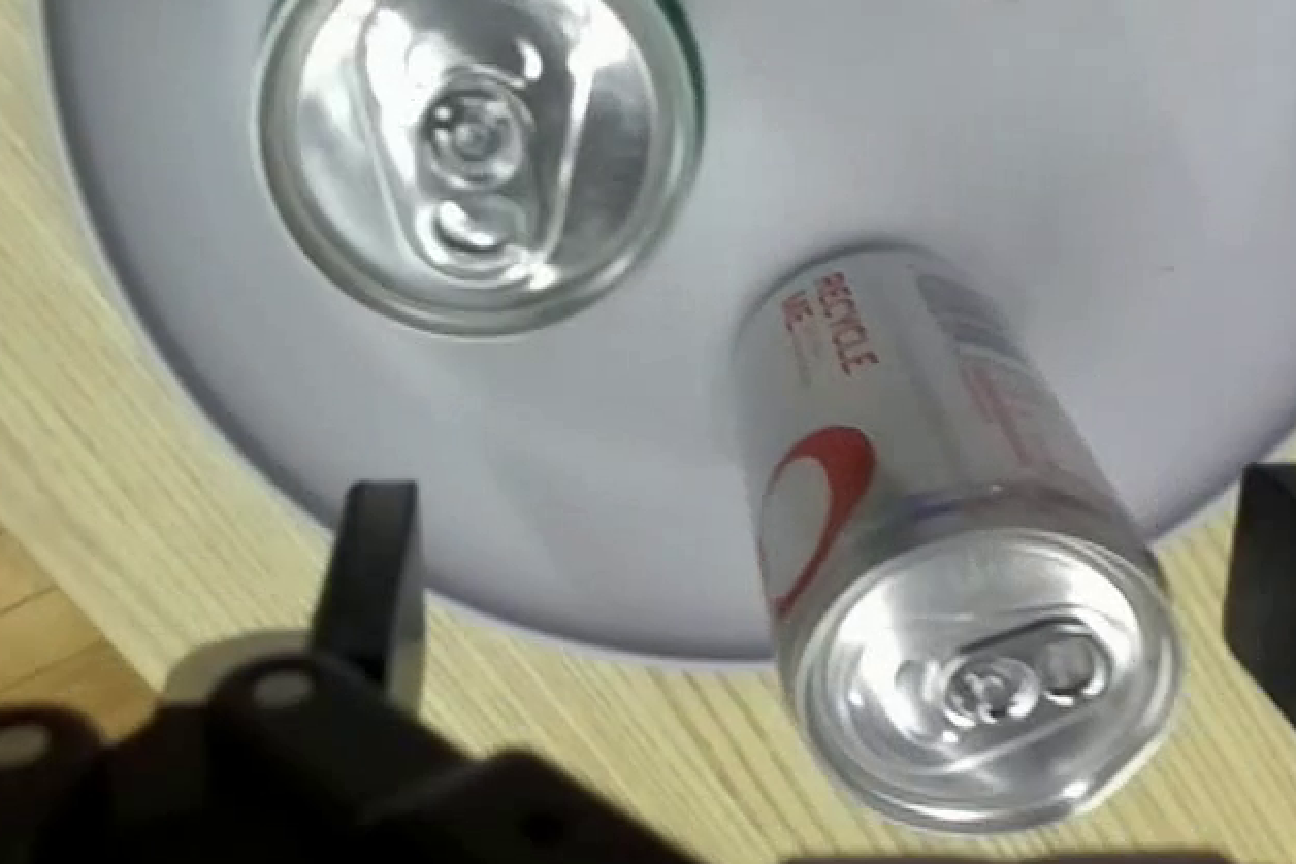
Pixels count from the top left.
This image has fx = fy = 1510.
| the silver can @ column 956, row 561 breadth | 5.2 centimeters. |
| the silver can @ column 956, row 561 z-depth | 20.6 centimeters. |
